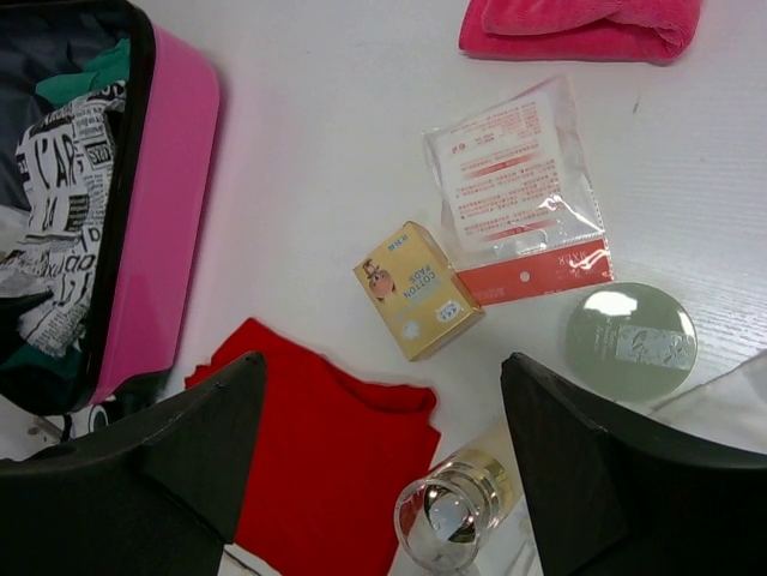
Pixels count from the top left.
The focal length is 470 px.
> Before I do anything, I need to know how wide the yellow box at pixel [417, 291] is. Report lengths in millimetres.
about 66 mm
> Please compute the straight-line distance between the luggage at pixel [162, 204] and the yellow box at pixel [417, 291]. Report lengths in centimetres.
about 28 cm
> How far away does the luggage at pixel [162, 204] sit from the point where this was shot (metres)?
about 0.46 m
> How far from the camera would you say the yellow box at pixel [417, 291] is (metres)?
about 0.36 m
